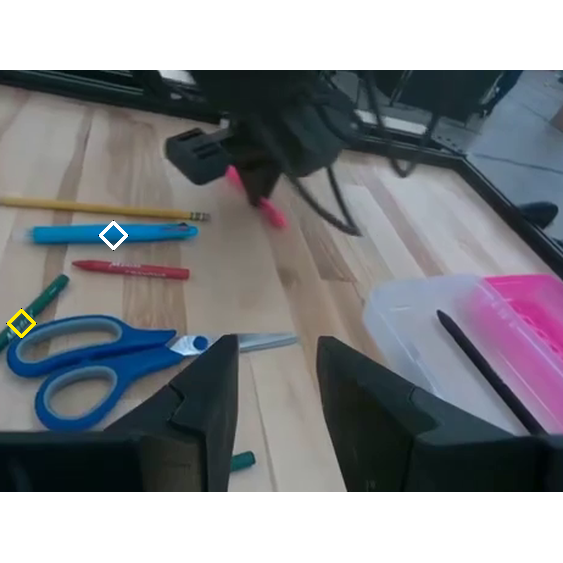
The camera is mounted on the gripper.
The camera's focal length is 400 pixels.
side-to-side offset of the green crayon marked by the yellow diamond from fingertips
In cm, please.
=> 15.1 centimeters to the left
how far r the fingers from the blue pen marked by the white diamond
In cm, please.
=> About 25.0 centimeters
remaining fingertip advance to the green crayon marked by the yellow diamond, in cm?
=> About 12.9 centimeters
